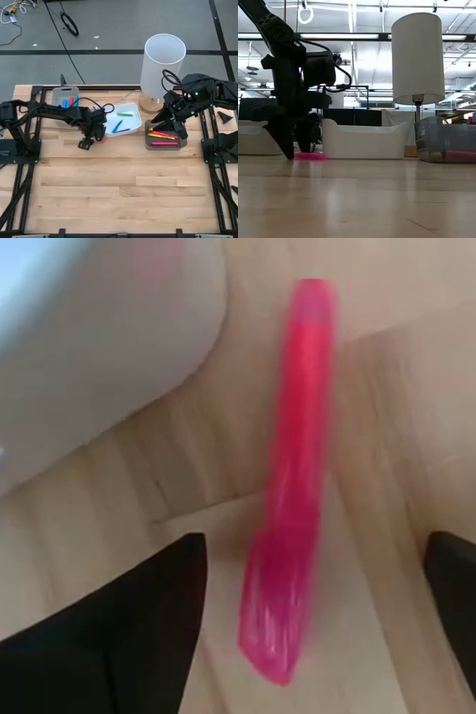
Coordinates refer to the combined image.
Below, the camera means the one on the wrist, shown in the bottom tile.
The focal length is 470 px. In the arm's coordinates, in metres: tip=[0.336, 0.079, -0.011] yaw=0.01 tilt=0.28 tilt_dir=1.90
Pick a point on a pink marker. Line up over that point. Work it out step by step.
Pink marker: at (291, 471)
Going straight down, the gripper lands at: (324, 557)
Gap right in the image ≈ -0.007 m
Gap up in the image ≈ 0.020 m
Image right, in the arm's axes = (cos(yaw), sin(yaw)) = (cos(0.01), sin(0.01)) = (1.000, 0.010)
Image up, in the arm's axes = (-sin(yaw), cos(yaw)) = (-0.010, 1.000)
Move = gap right · image right + gap up · image up = -0.007 · (1.000, 0.010) + 0.020 · (-0.010, 1.000) = (-0.007, 0.020) m
Target = tip + move = (0.336, 0.079) + (-0.007, 0.020) = (0.329, 0.099) m
Distance to move = √((-0.007)² + 0.020²) = 0.021 m
Lined up before the move (within 0.02 m)? 0.021 ≥ 0.02, so no
